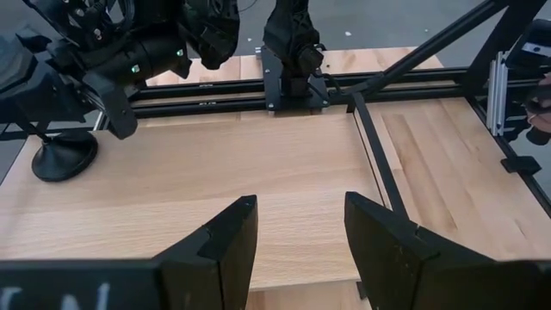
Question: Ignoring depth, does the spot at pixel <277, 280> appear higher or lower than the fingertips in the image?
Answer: lower

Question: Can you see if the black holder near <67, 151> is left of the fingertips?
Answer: yes

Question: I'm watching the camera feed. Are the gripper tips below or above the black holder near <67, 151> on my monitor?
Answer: below

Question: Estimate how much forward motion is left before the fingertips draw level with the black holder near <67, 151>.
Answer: 19.0 cm

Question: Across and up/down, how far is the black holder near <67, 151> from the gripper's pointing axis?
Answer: left 24.2 cm; down 4.2 cm

